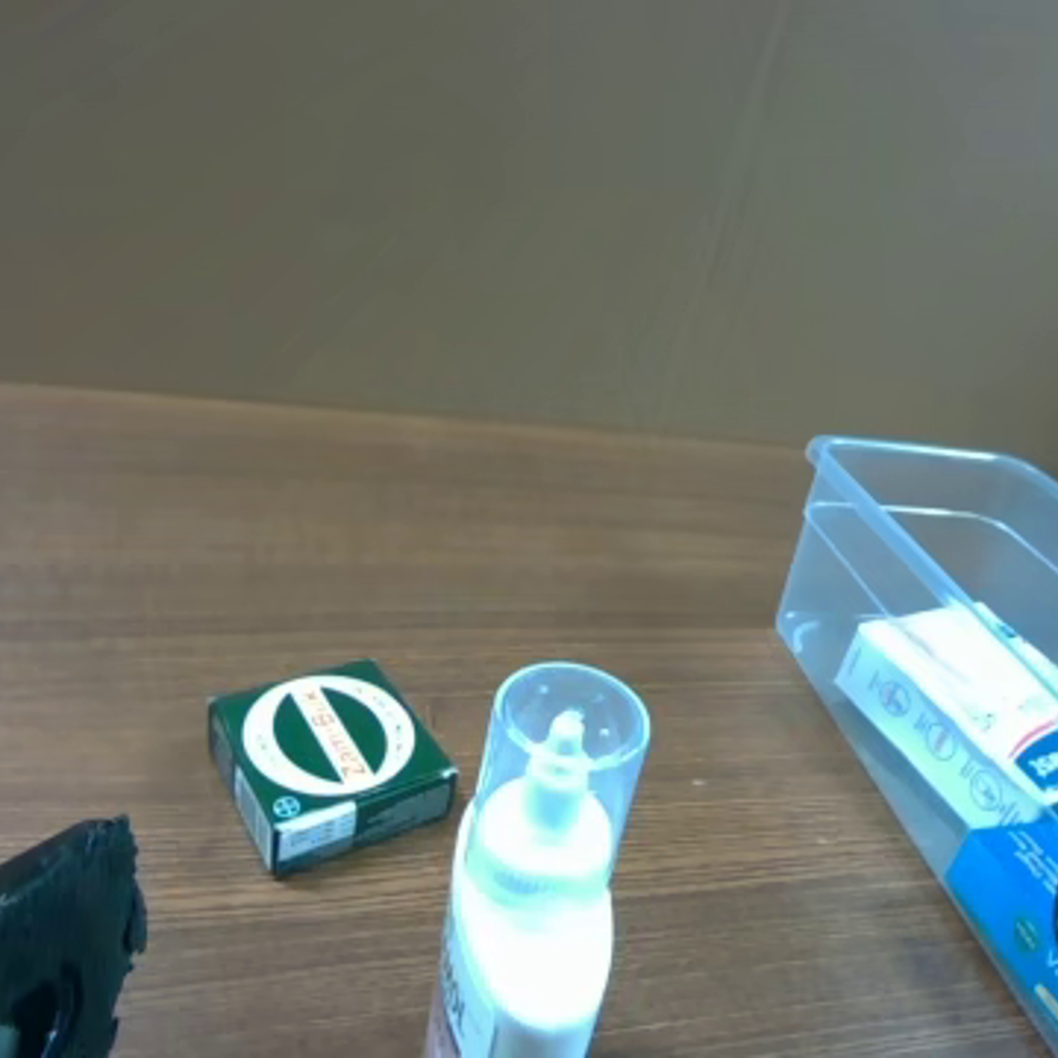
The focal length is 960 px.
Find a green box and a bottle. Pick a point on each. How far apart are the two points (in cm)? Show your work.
Green box: pixel (339, 774), depth ≈ 30.8 cm
Bottle: pixel (565, 739), depth ≈ 17.7 cm
Offset across the image ≈ 8.8 cm
Depth offset = 30.8 - 17.7 = 13.1 cm
Distance = √(offset across the image² + depth offset²) = √(8.8² + 13.1²) = 15.8 cm
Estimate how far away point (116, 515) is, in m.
0.452
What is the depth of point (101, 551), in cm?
42.7
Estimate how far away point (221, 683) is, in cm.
36.9
